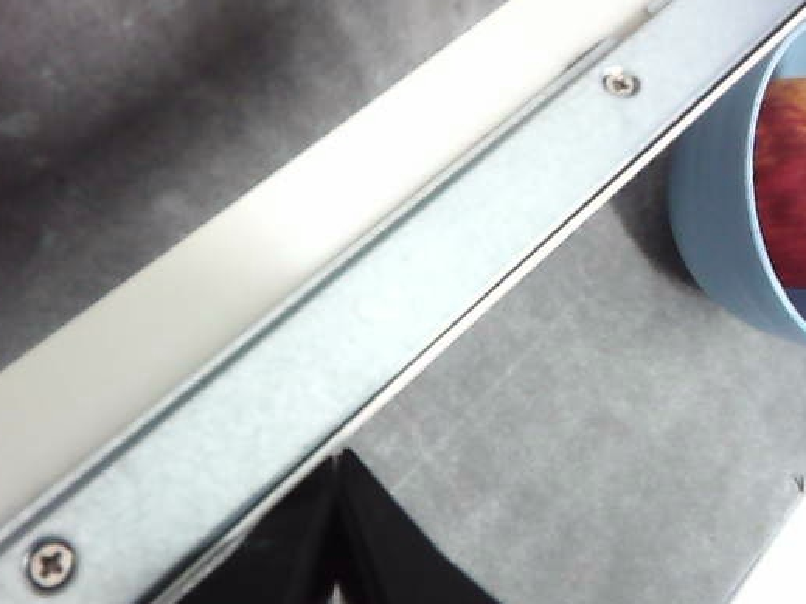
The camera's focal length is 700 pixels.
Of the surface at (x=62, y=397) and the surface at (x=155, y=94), the surface at (x=62, y=397) is higher.
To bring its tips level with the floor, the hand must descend 10 cm.
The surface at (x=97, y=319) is 11 cm above the floor.
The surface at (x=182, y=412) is 12 cm above the floor.
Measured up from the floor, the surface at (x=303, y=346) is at 12 cm.
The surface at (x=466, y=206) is 12 cm above the floor.
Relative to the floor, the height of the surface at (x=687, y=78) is 13 cm.
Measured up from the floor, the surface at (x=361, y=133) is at 11 cm.
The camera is 21 cm above the floor.
